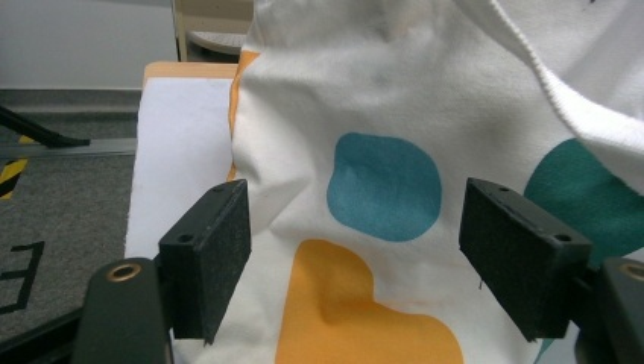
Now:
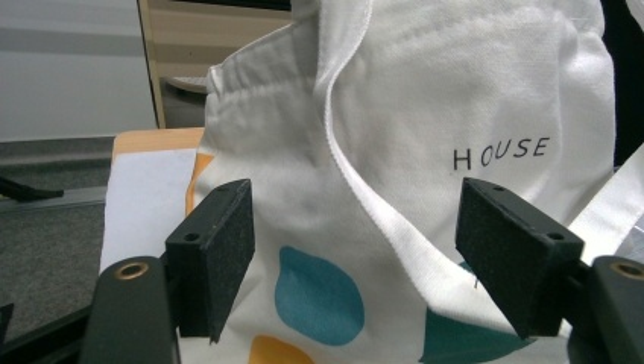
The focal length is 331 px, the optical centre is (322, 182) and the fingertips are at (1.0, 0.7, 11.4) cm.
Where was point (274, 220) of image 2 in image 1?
[336, 101]
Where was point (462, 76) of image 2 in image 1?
out of view
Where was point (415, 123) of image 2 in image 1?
out of view
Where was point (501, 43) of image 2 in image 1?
out of view
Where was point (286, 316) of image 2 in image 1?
[341, 215]
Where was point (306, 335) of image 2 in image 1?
[365, 233]
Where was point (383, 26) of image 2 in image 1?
out of view
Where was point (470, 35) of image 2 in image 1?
out of view
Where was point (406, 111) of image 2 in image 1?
out of view
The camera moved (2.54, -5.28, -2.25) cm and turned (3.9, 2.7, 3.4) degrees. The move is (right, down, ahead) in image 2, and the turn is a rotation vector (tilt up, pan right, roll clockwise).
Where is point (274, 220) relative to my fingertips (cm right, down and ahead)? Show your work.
Match in image 1: (336, 101)
Lens distortion: small
Without the rotation = (336, 101) rotated by (-3.9, -2.7, -3.4) degrees = (316, 124)
Parallax in y = 124 − 220 = -96 px
Pixels from centre = 124 − 182 = -58 px
Depth = (focal length × move down − pixels from centre × move ahead) / parallax = (331 × (-5.28) − (-58) × (-2.25)) / (-96) = (-1747.68 − 130.5) / (-96) = -1878.18 / (-96) = 19.6 cm
Right of the camera = (x − centre x) × depth / focal length = (274 − 322) × 19.6 / 331 = -2.8 cm
Down from the camera = (y − centre y) × depth / focal length = (220 − 182) × 19.6 / 331 = 2.3 cm
Offset = (right, down, depth) − fingertips = (-2.8, 2.3, 19.6) − (1.0, 0.7, 11.4) = (-3.8, 1.6, 8.2) cm
Would closing now pinch that exact spot? no
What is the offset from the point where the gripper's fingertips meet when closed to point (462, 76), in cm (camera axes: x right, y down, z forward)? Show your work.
Match in image 1: out of view, so can't triangulate
Estimated depth ≈ 13.9 cm
Right of the camera = (x − centre x) × depth / focal length = (462 − 322) × 13.9 / 331 = 5.9 cm
Down from the camera = (y − centre y) × depth / focal length = (76 − 182) × 13.9 / 331 = -4.5 cm
Offset = (right, down, depth) − fingertips = (5.9, -4.5, 13.9) − (1.0, 0.7, 11.4) = (4.9, -5.2, 2.5) cm
Would closing now pinch that exact spot? no
